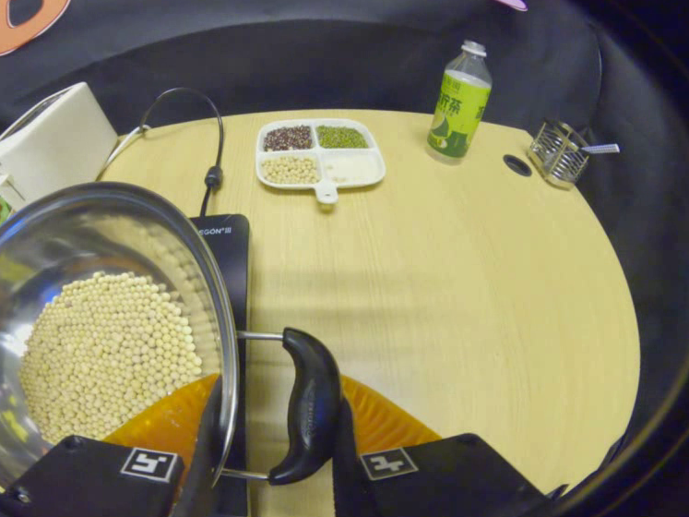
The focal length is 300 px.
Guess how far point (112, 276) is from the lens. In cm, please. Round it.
about 19 centimeters
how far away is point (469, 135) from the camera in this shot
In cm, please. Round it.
about 36 centimeters
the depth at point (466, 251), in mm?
about 318 millimeters
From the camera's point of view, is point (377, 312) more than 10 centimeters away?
yes
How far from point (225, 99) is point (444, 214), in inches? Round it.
about 18 inches
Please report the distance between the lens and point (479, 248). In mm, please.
about 323 millimeters
